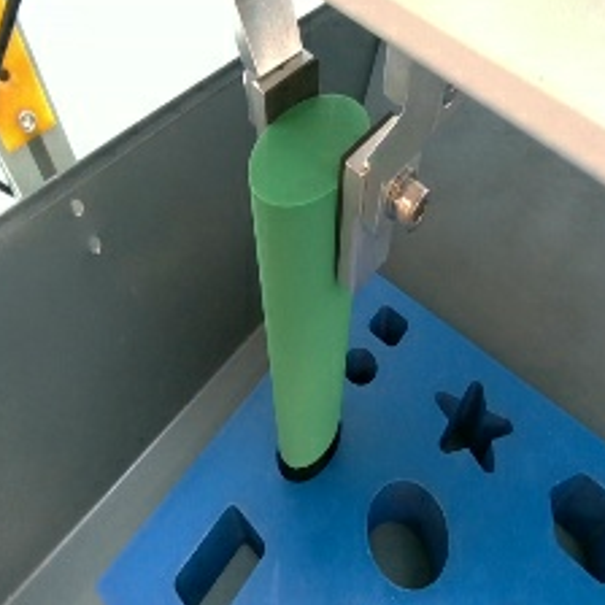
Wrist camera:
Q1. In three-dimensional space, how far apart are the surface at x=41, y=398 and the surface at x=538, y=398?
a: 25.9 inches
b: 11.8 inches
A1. b: 11.8 inches

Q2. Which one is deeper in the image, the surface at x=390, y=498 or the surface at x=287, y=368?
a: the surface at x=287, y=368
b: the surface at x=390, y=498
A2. b: the surface at x=390, y=498

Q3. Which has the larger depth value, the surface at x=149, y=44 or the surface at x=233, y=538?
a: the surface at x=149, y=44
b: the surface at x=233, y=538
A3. a: the surface at x=149, y=44

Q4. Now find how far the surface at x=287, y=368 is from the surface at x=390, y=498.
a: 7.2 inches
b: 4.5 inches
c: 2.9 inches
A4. b: 4.5 inches

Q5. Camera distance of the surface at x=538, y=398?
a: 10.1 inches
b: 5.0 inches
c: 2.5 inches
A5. a: 10.1 inches

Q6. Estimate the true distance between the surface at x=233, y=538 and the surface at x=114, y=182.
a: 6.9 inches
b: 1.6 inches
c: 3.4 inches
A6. a: 6.9 inches

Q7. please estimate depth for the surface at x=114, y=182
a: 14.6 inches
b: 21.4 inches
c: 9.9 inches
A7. c: 9.9 inches

